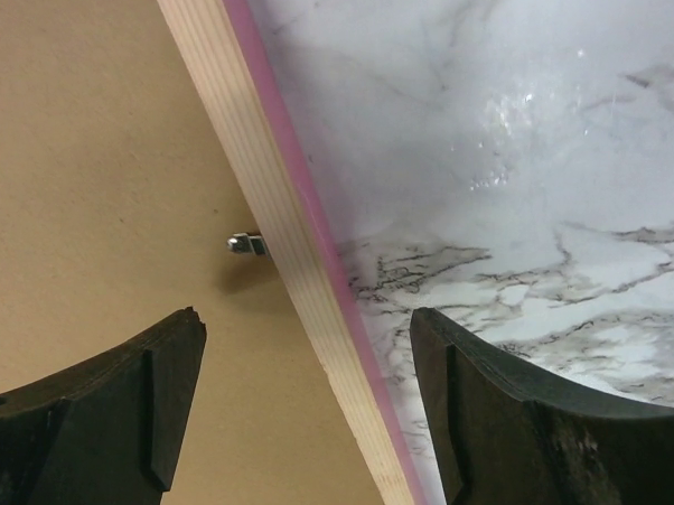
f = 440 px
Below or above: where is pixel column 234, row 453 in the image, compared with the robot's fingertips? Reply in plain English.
In the image, pixel column 234, row 453 is below the robot's fingertips.
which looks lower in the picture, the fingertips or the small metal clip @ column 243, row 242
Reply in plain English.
The fingertips are lower in the picture.
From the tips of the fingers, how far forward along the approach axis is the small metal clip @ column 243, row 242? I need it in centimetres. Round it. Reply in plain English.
The forward offset of the small metal clip @ column 243, row 242 from the gripper's fingertips along the gripper's axis is 2cm.
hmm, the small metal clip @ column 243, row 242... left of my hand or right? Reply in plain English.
Horizontally, the small metal clip @ column 243, row 242 is offset from the gripper to the left.
